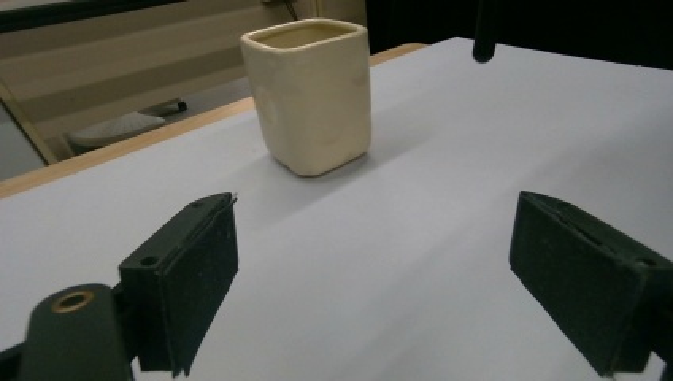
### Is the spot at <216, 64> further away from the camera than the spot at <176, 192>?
Yes

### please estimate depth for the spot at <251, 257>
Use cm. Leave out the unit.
22.8

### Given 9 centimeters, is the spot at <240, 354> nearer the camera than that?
No

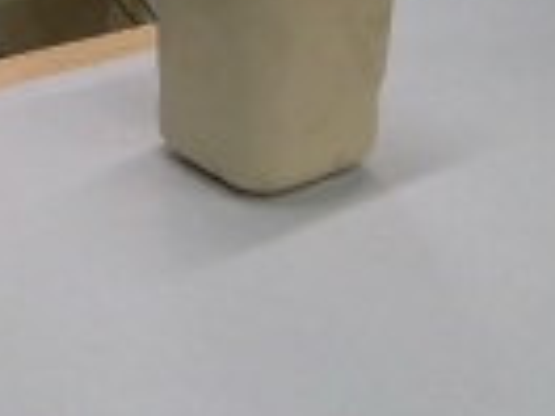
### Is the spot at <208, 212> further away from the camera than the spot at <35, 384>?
Yes

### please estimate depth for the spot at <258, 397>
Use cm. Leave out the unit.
29.6

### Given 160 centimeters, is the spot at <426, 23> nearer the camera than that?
Yes

